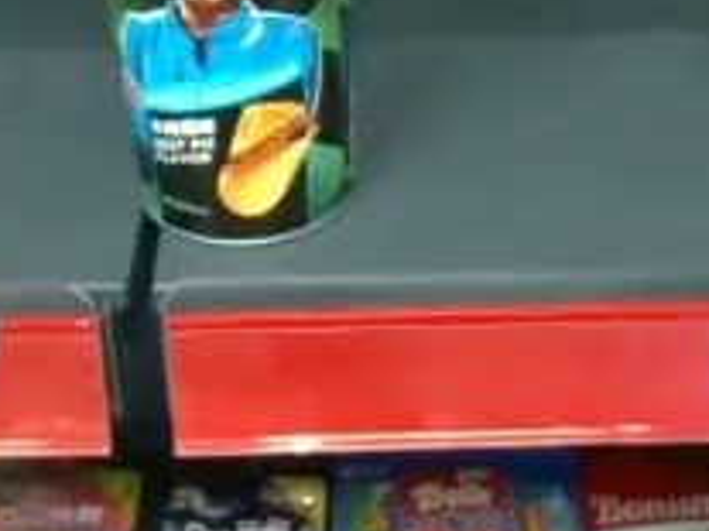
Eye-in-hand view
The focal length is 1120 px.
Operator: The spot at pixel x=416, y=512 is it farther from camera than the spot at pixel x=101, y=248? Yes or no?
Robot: yes
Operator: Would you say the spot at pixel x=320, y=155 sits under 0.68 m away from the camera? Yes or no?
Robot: yes
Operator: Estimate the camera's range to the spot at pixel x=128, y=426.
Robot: around 0.314 m
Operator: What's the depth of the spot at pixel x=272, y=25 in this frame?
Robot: around 0.284 m
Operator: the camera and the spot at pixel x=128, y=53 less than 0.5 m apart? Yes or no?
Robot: yes
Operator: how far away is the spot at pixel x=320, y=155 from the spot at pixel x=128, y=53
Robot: around 0.058 m
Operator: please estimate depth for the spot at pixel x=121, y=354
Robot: around 0.309 m
